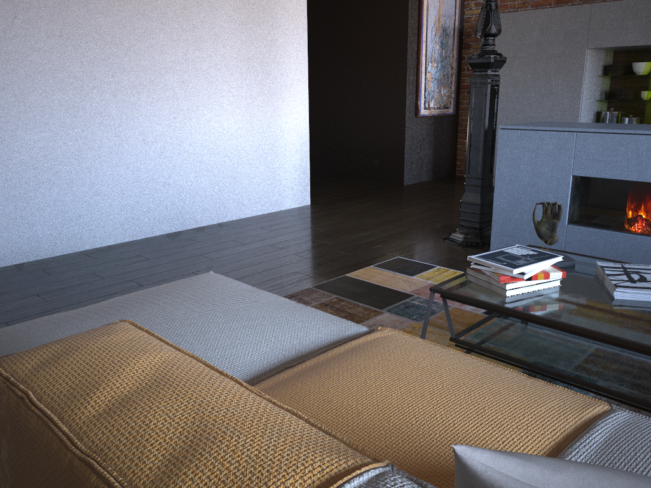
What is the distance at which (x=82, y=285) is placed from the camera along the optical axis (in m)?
3.23

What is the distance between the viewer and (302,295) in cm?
302

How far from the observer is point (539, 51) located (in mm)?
5541

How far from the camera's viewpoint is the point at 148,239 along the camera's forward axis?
166 inches

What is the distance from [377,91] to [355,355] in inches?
216

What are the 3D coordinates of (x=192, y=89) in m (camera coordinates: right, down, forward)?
(-1.02, -1.22, 4.34)

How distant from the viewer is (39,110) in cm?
359

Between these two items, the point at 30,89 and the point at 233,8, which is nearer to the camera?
the point at 30,89

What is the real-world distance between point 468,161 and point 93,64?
2.64 m

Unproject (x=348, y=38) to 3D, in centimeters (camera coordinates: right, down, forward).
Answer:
(27, -247, 666)

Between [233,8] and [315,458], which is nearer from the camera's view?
[315,458]

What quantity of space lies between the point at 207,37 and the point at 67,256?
195 cm

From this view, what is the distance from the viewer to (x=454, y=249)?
12.7 feet

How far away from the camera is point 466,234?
4.01 meters

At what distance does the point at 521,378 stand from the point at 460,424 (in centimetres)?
34

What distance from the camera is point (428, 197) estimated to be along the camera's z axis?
5750 mm

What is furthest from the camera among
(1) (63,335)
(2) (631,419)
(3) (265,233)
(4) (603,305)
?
(3) (265,233)

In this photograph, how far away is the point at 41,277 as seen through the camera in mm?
3386

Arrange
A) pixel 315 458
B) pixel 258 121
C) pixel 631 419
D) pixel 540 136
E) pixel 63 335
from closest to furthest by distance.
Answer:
1. pixel 315 458
2. pixel 631 419
3. pixel 63 335
4. pixel 540 136
5. pixel 258 121

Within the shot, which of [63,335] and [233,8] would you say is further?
[233,8]

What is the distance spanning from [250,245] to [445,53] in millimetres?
3886

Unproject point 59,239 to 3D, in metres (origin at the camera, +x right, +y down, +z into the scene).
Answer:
(-1.80, -0.06, 3.82)

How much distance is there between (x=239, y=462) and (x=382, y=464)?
17 centimetres
